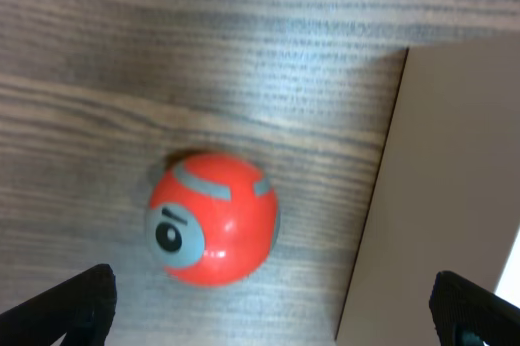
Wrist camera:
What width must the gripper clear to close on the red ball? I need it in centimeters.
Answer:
5.3 cm
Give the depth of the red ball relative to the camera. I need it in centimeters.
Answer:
12.1 cm
